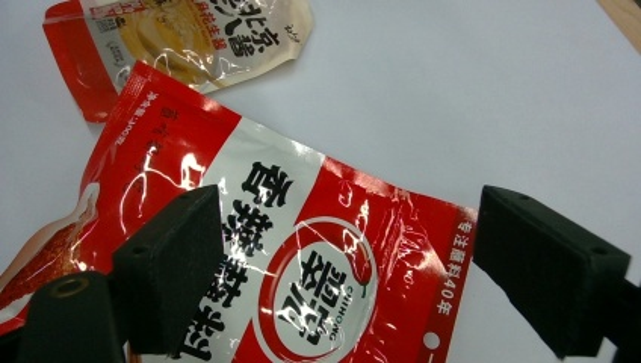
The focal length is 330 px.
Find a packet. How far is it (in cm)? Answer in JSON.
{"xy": [215, 41], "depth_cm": 20.8}
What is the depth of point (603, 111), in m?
0.269
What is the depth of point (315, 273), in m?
0.186
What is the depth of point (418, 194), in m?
0.206
